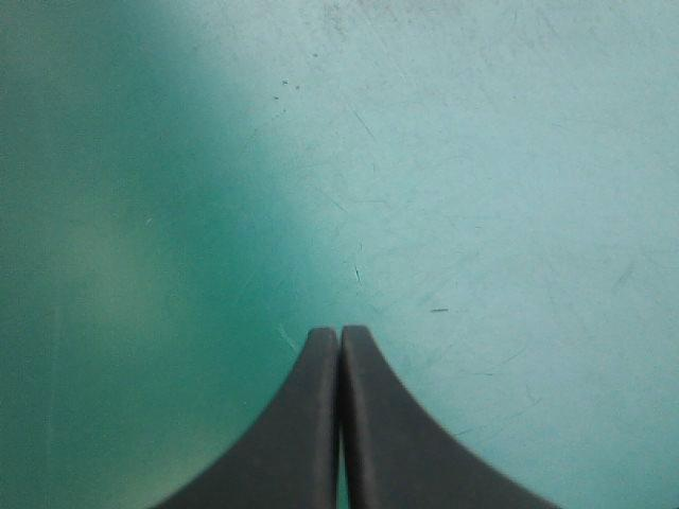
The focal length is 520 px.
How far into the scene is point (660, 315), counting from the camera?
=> 27.1 centimeters
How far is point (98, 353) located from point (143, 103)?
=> 17.7 centimeters
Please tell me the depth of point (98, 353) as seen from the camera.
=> 31.4 centimeters
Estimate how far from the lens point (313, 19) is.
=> 38.3 centimeters
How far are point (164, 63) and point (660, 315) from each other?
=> 35.7 centimeters
